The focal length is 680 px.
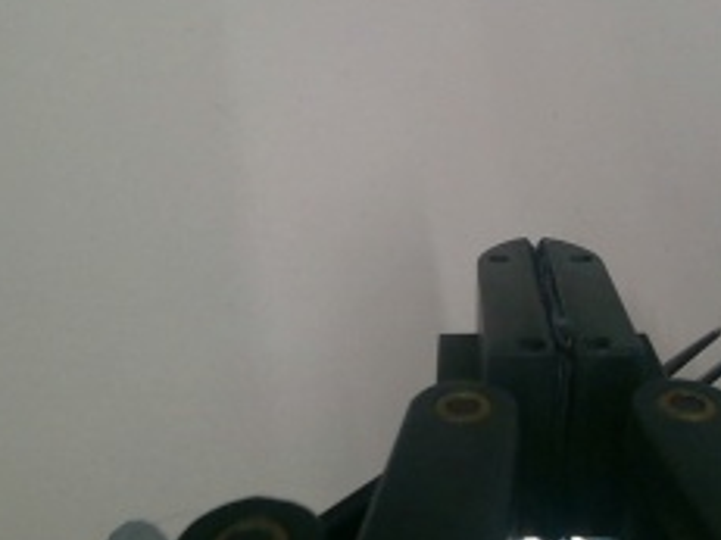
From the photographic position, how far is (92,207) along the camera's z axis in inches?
6.27

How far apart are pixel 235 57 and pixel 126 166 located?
0.113 feet

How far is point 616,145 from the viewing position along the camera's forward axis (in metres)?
0.145

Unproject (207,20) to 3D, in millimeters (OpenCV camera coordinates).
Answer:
(-34, -58, 162)

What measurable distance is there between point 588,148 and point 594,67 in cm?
2.0

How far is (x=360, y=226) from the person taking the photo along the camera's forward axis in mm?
150

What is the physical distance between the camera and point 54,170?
162mm

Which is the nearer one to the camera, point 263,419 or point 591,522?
point 591,522

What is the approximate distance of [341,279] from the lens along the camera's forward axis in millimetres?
149

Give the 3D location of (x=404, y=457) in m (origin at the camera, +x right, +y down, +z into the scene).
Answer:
(0.004, 0.017, 0.062)

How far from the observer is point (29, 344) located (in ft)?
0.514

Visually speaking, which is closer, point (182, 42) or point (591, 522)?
point (591, 522)

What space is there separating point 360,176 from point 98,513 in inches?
3.46

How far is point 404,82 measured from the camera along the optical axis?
0.154 metres

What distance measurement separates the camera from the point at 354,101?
0.155 m

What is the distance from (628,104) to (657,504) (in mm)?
109

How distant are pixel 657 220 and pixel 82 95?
13.1 cm

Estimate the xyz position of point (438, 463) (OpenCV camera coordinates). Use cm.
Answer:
(0.7, 1.7, 6.1)

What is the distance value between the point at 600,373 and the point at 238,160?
0.106 m

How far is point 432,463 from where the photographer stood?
0.061 m
